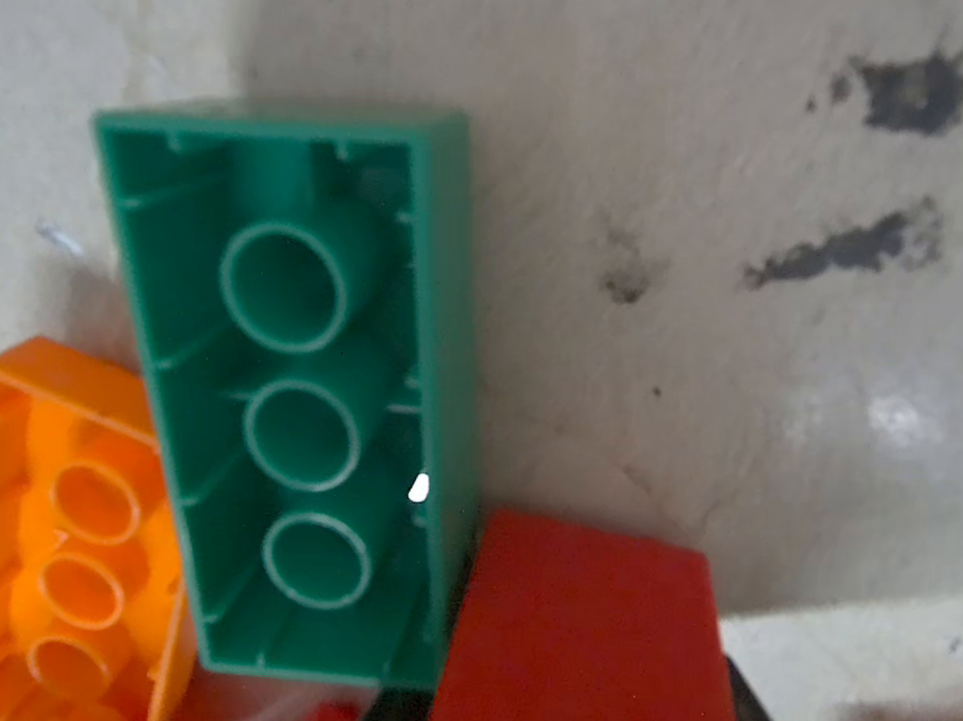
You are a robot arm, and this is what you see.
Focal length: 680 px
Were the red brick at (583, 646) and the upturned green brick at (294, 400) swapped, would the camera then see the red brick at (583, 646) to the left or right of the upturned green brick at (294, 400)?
left
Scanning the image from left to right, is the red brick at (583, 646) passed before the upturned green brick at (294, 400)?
no
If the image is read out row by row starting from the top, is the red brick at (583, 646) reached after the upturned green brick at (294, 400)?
yes
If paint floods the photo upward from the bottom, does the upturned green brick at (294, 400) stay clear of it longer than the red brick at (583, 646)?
yes
